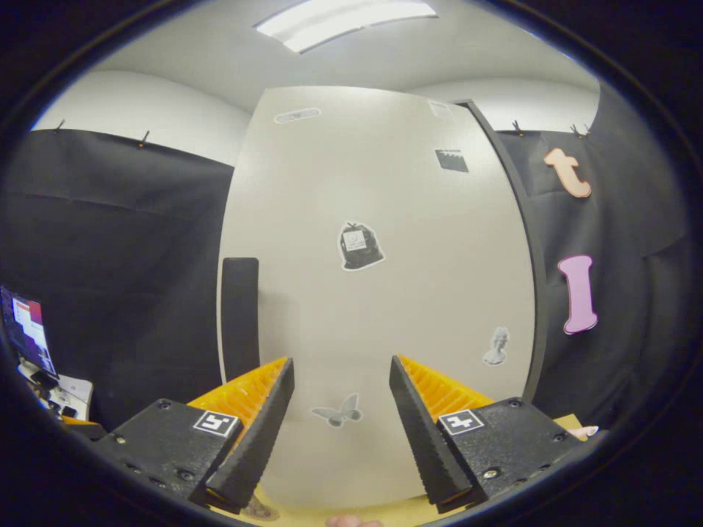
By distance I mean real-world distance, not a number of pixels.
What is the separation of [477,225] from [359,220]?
0.419 ft

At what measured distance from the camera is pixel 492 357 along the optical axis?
0.626ft

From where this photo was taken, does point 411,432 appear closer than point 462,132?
Yes

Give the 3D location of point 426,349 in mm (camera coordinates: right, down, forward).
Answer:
(71, 90, 197)

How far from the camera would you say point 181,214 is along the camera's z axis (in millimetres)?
709

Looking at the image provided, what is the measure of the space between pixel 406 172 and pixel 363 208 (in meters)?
0.075

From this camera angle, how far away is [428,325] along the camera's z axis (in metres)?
0.203

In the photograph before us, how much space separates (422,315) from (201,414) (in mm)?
193

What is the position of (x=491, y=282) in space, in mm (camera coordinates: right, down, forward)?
(145, 22, 210)

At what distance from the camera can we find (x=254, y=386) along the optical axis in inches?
4.02

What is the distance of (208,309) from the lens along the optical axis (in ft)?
2.448

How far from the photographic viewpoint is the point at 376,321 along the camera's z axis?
0.672ft

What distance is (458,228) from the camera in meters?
0.224

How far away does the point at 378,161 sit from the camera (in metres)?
0.243

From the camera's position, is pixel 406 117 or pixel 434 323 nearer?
pixel 434 323

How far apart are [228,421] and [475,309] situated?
8.78 inches

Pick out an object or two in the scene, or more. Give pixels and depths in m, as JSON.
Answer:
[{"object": "door", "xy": [379, 293], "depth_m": 0.211}]

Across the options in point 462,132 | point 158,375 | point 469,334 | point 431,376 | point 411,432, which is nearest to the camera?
point 411,432
